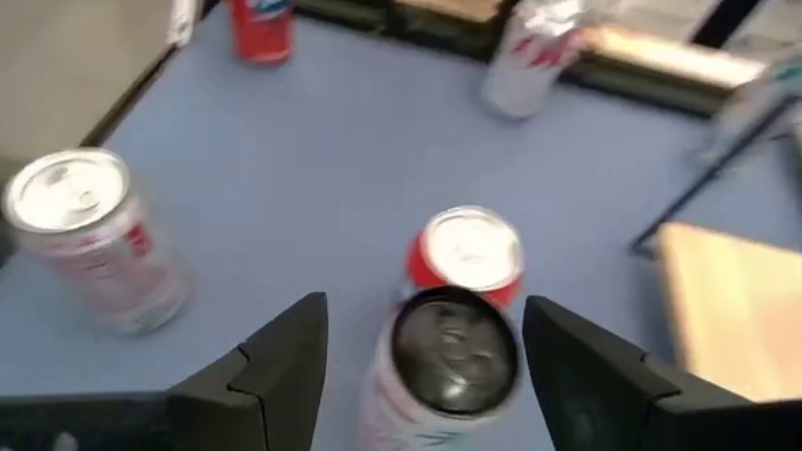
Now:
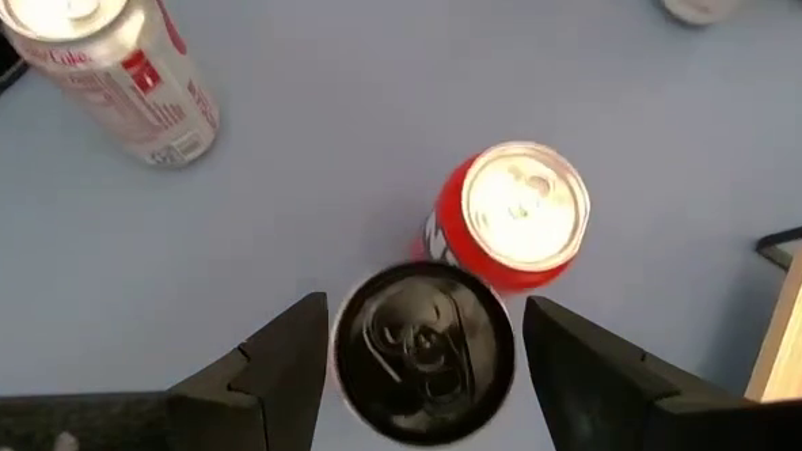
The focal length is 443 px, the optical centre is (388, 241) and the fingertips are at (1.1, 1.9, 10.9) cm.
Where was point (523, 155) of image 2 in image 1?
[457, 217]
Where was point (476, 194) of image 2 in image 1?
[437, 249]
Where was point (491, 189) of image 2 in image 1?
[446, 243]
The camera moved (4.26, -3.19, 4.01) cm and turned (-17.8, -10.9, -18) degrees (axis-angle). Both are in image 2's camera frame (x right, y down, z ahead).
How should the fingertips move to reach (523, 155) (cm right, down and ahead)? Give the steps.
Same point in image 1: (457, 217)
Lens distortion: small
With the camera's turn undone = (457, 217) rotated by (17.8, 10.9, 18) degrees = (581, 109)
Parallax in x = 581 - 523 = 58 px
Pixels from centre = 581 - 388 = 193 px
Depth = (focal length * move right - pixels from centre * move ahead) / parallax = (443 * 4.26 - 193 * 4.01) / 58 = (1887.18 - 773.93) / 58 = 1113.25 / 58 = 19.2 cm
Right of the camera = (x - centre x) * depth / focal length = (523 - 388) * 19.2 / 443 = 5.9 cm
Down from the camera = (y - centre y) * depth / focal length = (155 - 241) * 19.2 / 443 = -3.7 cm
From the fingertips = (right, down, depth) - fingertips = (5.9, -3.7, 19.2) - (1.1, 1.9, 10.9) = (4.8, -5.6, 8.3) cm
Between the fingers? no
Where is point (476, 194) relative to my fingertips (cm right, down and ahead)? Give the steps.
Same point in image 1: (437, 249)
Lens distortion: small
With the camera's turn undone = (437, 249) rotated by (17.8, 10.9, 18) degrees = (546, 137)
Parallax in x = 546 - 476 = 70 px
Pixels from centre = 546 - 388 = 158 px
Depth = (focal length * move right - pixels from centre * move ahead) / parallax = (443 * 4.26 - 158 * 4.01) / 70 = (1887.18 - 633.58) / 70 = 1253.6 / 70 = 17.9 cm
Right of the camera = (x - centre x) * depth / focal length = (476 - 388) * 17.9 / 443 = 3.6 cm
Down from the camera = (y - centre y) * depth / focal length = (194 - 241) * 17.9 / 443 = -1.9 cm
From the fingertips = (right, down, depth) - fingertips = (3.6, -1.9, 17.9) - (1.1, 1.9, 10.9) = (2.5, -3.8, 7.0) cm
Between the fingers? no
